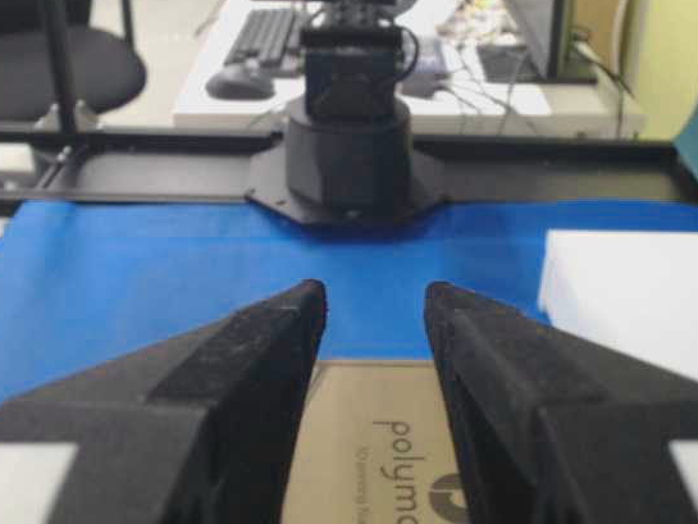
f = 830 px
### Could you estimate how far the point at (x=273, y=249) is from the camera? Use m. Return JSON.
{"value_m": 0.631}

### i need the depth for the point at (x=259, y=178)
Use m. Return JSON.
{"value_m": 0.706}

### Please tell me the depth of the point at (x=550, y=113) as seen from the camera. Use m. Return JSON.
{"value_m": 1.000}

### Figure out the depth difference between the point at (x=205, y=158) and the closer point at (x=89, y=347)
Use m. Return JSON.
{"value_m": 0.261}

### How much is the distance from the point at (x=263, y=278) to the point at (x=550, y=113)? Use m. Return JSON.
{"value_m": 0.542}

